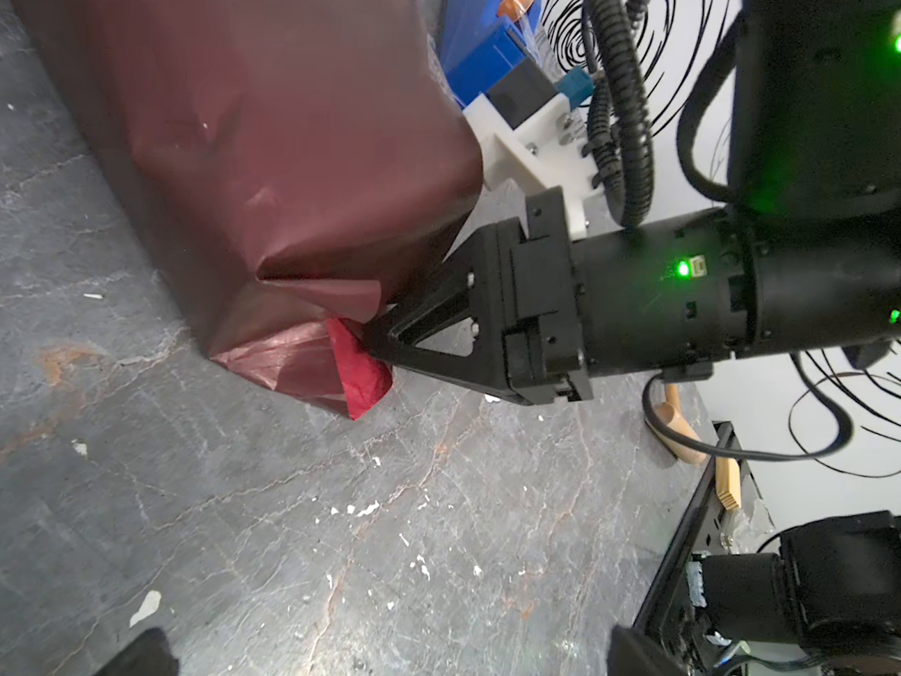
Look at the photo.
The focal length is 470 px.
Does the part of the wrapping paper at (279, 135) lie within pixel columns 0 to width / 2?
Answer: Yes
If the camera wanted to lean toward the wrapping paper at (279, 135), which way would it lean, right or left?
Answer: Left
